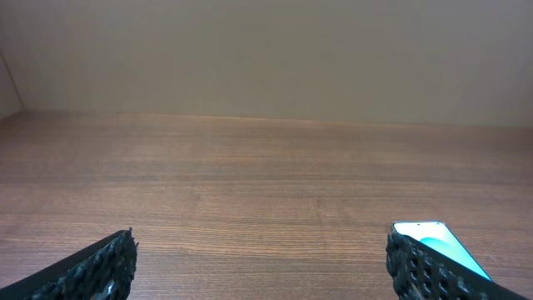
In this wrist-cam shot, is the phone located at 430,232 right of the fingers?
Answer: Yes.
In the direction the gripper is pointing, how far off is the phone located at 430,232? In millimeters, please. A rough figure will do.
Answer: 179mm.
